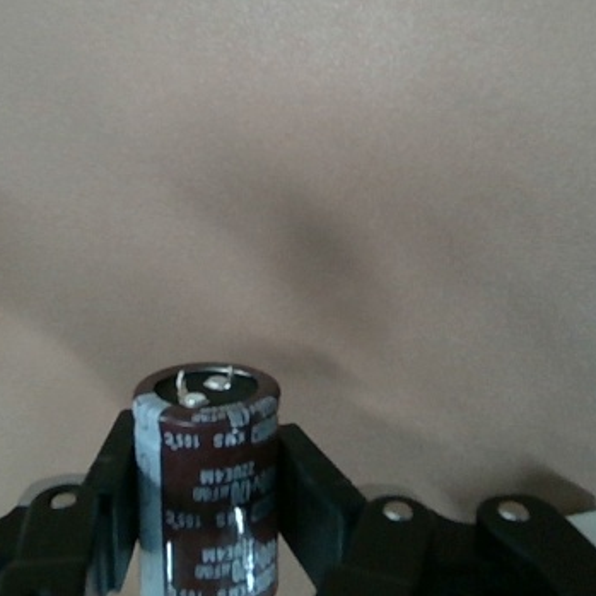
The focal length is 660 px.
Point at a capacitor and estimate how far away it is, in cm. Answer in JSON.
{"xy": [205, 415], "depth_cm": 12.3}
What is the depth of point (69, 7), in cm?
16.9
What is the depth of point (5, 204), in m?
0.186
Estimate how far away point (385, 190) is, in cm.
16.2
